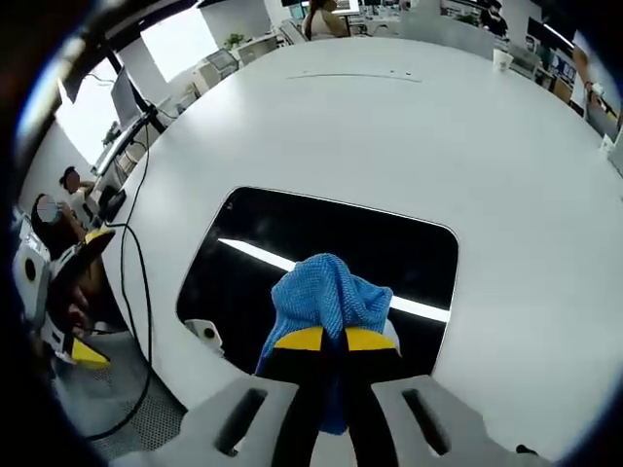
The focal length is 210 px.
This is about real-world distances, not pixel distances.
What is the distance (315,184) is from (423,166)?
0.363 feet

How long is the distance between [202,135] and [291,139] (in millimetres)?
235

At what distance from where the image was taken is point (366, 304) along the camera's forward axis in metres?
0.11

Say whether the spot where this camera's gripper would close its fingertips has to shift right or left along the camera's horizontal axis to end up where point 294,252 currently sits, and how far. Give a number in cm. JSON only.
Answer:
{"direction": "left", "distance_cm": 3.4}

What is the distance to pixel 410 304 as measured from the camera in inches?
4.90

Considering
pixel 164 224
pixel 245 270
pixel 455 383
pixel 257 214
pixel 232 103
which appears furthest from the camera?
pixel 232 103

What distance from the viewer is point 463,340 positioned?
106 millimetres

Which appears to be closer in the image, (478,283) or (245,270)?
(478,283)

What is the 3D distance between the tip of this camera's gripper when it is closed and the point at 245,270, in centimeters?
8.8

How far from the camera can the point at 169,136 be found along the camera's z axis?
0.41 meters

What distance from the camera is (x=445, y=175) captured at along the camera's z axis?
0.17 meters

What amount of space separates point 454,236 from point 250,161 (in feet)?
0.78

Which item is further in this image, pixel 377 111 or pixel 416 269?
pixel 377 111

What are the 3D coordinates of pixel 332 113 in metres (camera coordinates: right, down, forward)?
(0.013, -0.175, 0.254)

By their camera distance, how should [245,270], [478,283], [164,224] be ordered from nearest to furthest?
[478,283] → [245,270] → [164,224]

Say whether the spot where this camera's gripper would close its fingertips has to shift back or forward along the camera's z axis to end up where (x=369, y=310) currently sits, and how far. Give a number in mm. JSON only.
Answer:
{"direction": "back", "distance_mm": 19}

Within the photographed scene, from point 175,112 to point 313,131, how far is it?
494.7 cm

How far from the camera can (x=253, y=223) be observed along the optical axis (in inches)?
7.20

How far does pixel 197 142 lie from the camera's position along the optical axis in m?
0.32

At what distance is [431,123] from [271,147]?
8.45 inches

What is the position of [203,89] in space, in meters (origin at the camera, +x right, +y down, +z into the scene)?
(-2.465, -3.017, 2.868)

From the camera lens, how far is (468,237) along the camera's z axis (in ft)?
0.46

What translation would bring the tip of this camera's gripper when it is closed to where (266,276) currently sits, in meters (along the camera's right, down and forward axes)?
(-0.057, -0.023, 0.028)

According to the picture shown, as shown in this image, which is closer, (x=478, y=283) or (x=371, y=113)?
(x=478, y=283)

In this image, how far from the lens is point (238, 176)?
228mm

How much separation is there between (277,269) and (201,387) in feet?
0.46

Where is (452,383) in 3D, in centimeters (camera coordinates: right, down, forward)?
(9.1, 10.4, 9.4)
